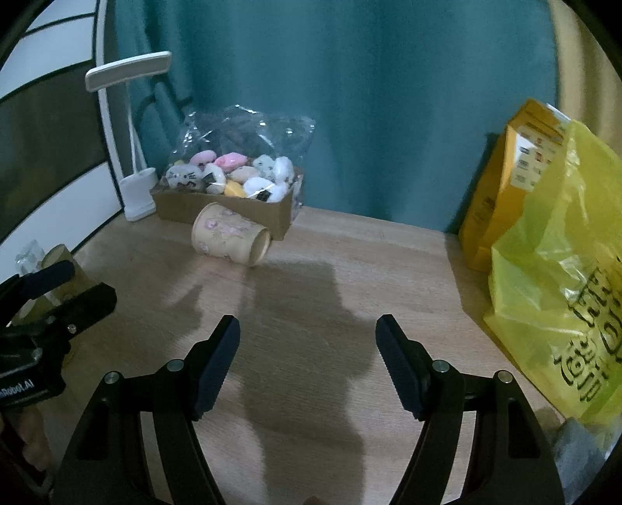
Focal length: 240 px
**Looking at this photo, what's the depth of the surface at (357, 216)?**
around 15.9 in

**How far away from the viewer does the surface at (354, 356) sit?**
around 8.2 in

**Would the surface at (236, 424) be more than 10 in from the camera in this shot?**
no

**the depth at the surface at (427, 292)?**
around 10.5 in

